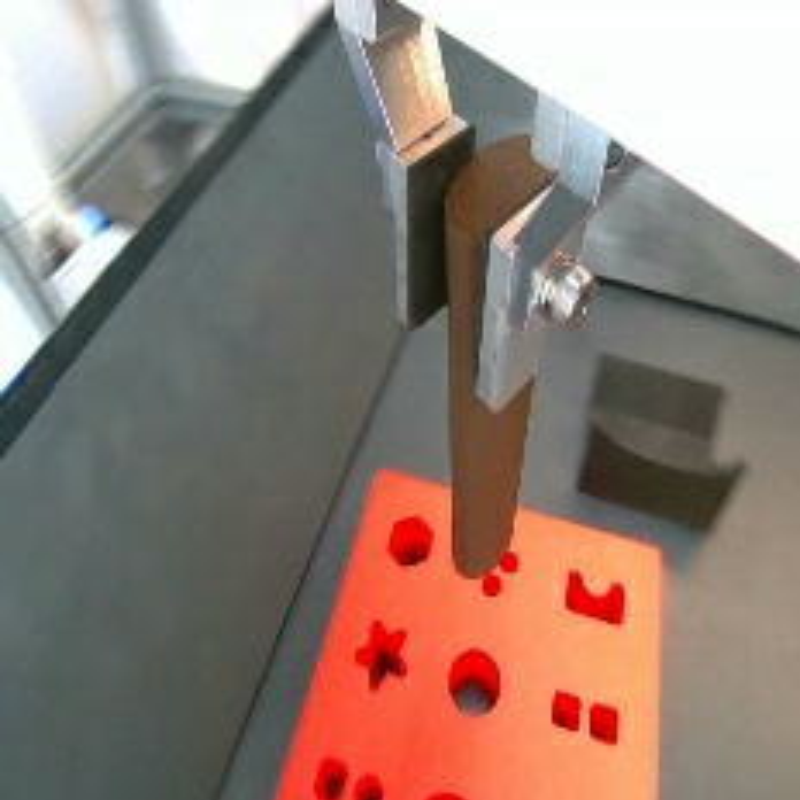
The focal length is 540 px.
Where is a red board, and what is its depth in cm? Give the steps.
Position in the image: (550, 656)
Opposite edges: (315, 677), (656, 683)
Size in the image = √((656 - 315)² + (683 - 677)²) = 341 px
Actual size ≈ 23.3 cm
Distance = focal length × actual size / size in the image = 540 × 23.3 / 341 = 36.9 cm
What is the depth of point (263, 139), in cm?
49.9
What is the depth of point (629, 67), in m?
0.07
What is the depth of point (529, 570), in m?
0.41
